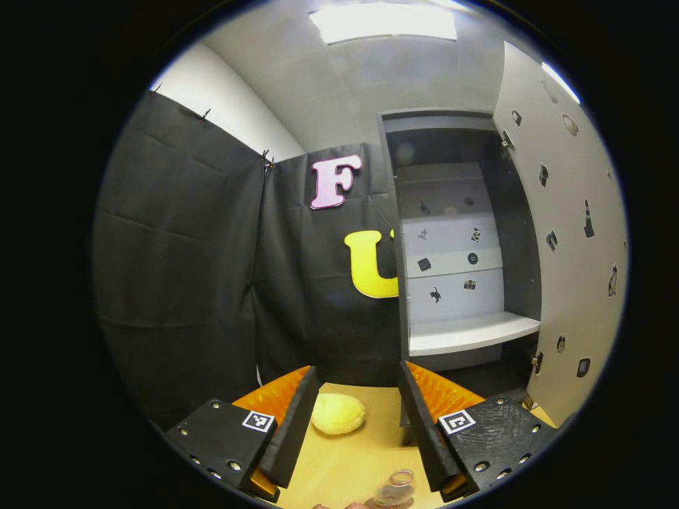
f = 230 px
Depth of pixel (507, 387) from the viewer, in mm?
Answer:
374 millimeters
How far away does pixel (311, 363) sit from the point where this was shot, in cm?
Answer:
97.5 centimeters
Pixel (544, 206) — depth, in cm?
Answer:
32.0 centimeters
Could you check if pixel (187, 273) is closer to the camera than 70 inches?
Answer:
yes
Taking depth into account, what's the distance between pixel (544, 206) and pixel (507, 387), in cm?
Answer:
54.3 centimeters
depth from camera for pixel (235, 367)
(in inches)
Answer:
36.3 inches
